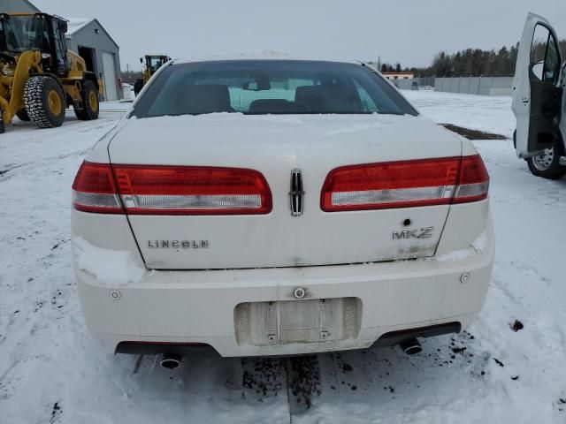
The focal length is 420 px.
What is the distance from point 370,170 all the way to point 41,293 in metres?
2.30

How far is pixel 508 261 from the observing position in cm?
310

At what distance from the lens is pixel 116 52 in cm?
2855

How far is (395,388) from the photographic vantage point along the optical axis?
1909 millimetres

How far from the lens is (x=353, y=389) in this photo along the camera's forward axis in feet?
6.17

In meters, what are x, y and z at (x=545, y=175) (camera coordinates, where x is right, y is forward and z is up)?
(3.40, 5.47, 0.48)

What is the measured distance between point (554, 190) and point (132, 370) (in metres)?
5.07

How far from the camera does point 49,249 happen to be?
11.0ft

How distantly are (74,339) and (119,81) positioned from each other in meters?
29.3

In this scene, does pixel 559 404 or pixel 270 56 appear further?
pixel 270 56

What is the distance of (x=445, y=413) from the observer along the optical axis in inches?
68.2

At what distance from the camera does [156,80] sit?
230cm

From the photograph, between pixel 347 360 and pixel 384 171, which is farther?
pixel 347 360

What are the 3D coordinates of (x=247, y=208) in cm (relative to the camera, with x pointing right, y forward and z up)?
(-12, 144, 1)

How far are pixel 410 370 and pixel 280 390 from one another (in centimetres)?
65

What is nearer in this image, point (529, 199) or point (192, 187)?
point (192, 187)

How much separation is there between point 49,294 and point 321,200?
210cm

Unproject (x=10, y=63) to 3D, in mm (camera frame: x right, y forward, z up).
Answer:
(-6781, 10469, 3704)

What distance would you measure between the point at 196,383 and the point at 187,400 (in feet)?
0.38

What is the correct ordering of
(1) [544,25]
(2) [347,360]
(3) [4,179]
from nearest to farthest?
(2) [347,360], (1) [544,25], (3) [4,179]

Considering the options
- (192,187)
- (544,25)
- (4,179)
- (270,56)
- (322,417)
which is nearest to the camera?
(192,187)

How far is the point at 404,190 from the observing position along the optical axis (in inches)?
58.6

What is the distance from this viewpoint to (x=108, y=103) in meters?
24.5
